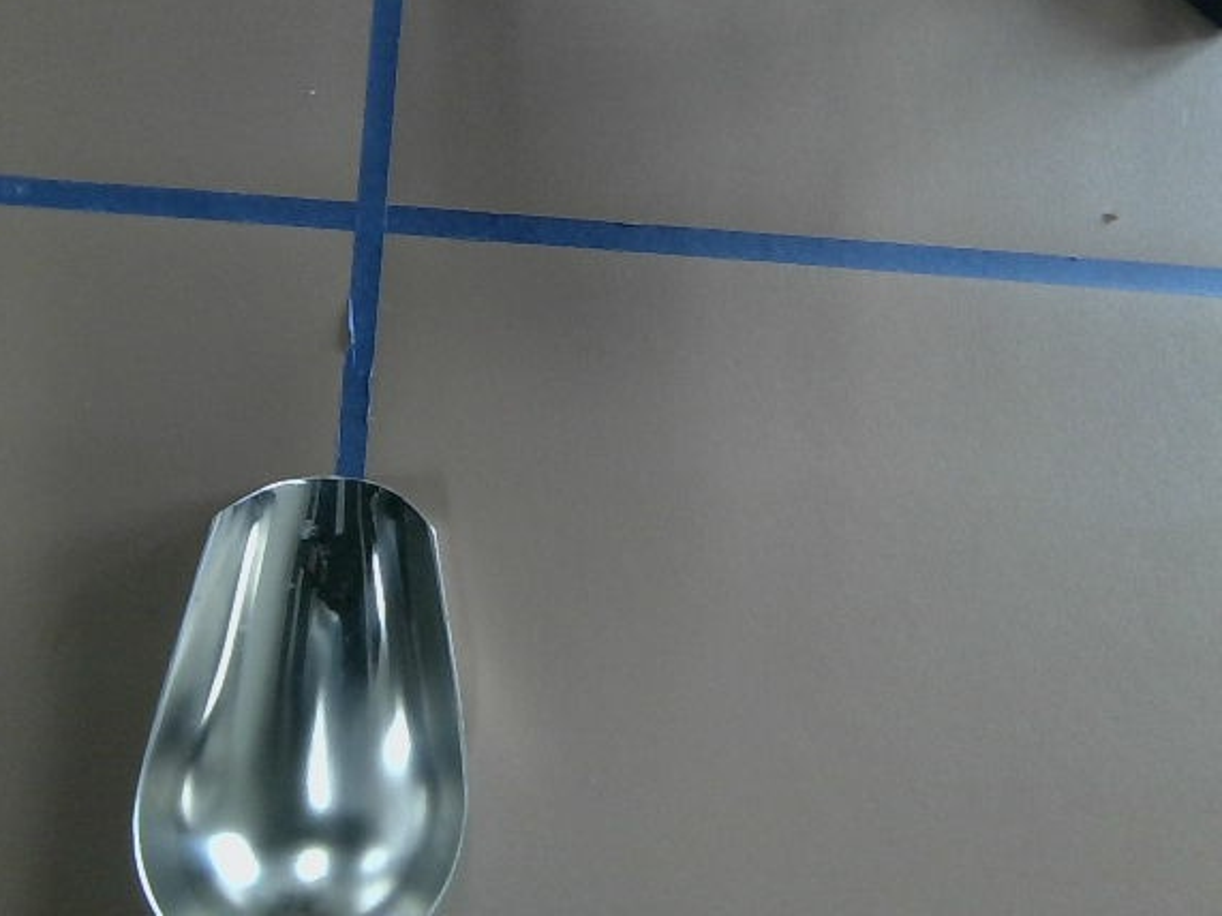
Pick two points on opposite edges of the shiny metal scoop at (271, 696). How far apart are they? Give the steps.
Actual size ≈ 9.1 cm
Endpoints: (161, 696), (456, 696)
Apparent size = 456 - 161 = 295 px
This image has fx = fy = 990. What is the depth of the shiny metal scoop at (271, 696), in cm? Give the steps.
Depth = focal length · actual size / apparent size = 990 · 9.1 / 295 = 30.5 cm
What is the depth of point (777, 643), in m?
0.34
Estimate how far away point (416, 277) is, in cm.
34.1
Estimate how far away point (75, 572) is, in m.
0.33
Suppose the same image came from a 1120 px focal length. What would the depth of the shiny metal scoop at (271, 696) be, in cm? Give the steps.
Depth = focal length · actual size / apparent size = 1120 · 9.1 / 295 = 34.5 cm
